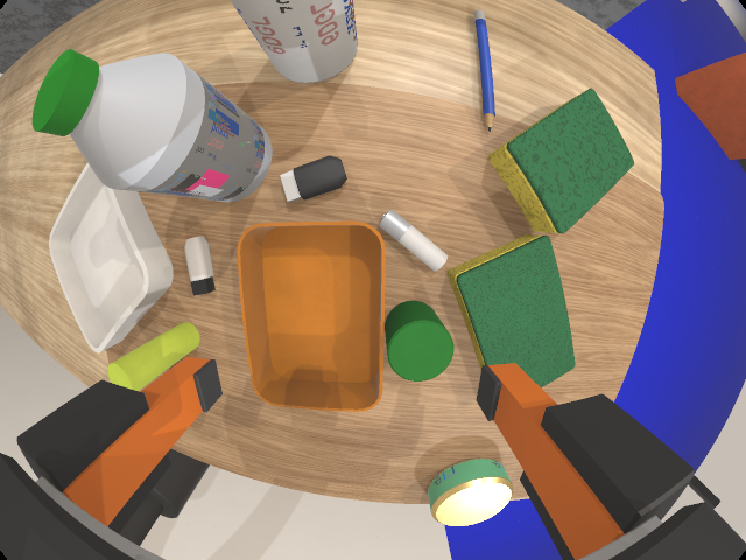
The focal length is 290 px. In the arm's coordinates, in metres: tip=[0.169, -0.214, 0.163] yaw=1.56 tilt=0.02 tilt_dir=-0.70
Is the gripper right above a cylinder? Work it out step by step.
Cylinder: pixel (417, 342)
Spot straight below the gripper: (358, 310)
Gap right in the picture ~ 0.035 m
Gap up in the picture ~ -0.006 m
Picture right, in the arm's axes = (cos(yaw), sin(yaw)) = (cos(1.56), sin(1.56)) = (0.011, 1.000)
Picture up, in the arm's axes = (-sin(yaw), cos(yaw)) = (-1.000, 0.011)
Move = gap right * picture right + gap up * picture up = 0.035 * (0.011, 1.000) + (-0.006) * (-1.000, 0.011) = (0.006, 0.035) m
Target = tip + move = (0.169, -0.214) + (0.006, 0.035) = (0.175, -0.179) m
Length of the move = sqrt(0.006**2 + 0.035**2) = 0.036 m
Lined up (within 0.02 m)? 0.036 >= 0.02, so no
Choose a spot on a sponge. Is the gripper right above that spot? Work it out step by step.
Sponge: pixel (516, 308)
Spot straight below the gripper: (358, 310)
Gap right in the picture ~ 0.106 m
Gap up in the picture ~ 0.008 m
Picture right, in the arm's axes = (cos(yaw), sin(yaw)) = (cos(1.56), sin(1.56)) = (0.011, 1.000)
Picture up, in the arm's axes = (-sin(yaw), cos(yaw)) = (-1.000, 0.011)
Move = gap right * picture right + gap up * picture up = 0.106 * (0.011, 1.000) + 0.008 * (-1.000, 0.011) = (-0.007, 0.106) m
Target = tip + move = (0.169, -0.214) + (-0.007, 0.106) = (0.162, -0.108) m
Length of the move = sqrt((-0.007)**2 + 0.106**2) = 0.106 m
Lined up (within 0.02 m)? 0.106 >= 0.02, so no
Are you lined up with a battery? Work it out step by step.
Battery: pixel (413, 240)
Spot straight below the gripper: (358, 310)
Gap right in the picture ~ 0.035 m
Gap up in the picture ~ 0.050 m
Picture right, in the arm's axes = (cos(yaw), sin(yaw)) = (cos(1.56), sin(1.56)) = (0.011, 1.000)
Picture up, in the arm's axes = (-sin(yaw), cos(yaw)) = (-1.000, 0.011)
Move = gap right * picture right + gap up * picture up = 0.035 * (0.011, 1.000) + 0.050 * (-1.000, 0.011) = (-0.050, 0.036) m
Target = tip + move = (0.169, -0.214) + (-0.050, 0.036) = (0.119, -0.178) m
Length of the move = sqrt((-0.050)**2 + 0.036**2) = 0.062 m
Lined up (within 0.02 m)? 0.062 >= 0.02, so no
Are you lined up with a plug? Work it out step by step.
Plug: pixel (314, 179)
Spot straight below the gripper: (358, 310)
Gap right in the picture ~ -0.029 m
Gap up in the picture ~ 0.090 m
Picture right, in the arm's axes = (cos(yaw), sin(yaw)) = (cos(1.56), sin(1.56)) = (0.011, 1.000)
Picture up, in the arm's axes = (-sin(yaw), cos(yaw)) = (-1.000, 0.011)
Move = gap right * picture right + gap up * picture up = -0.029 * (0.011, 1.000) + 0.090 * (-1.000, 0.011) = (-0.090, -0.028) m
Target = tip + move = (0.169, -0.214) + (-0.090, -0.028) = (0.079, -0.242) m
Length of the move = sqrt((-0.090)**2 + (-0.028)**2) = 0.094 m
Lined up (within 0.02 m)? 0.094 >= 0.02, so no
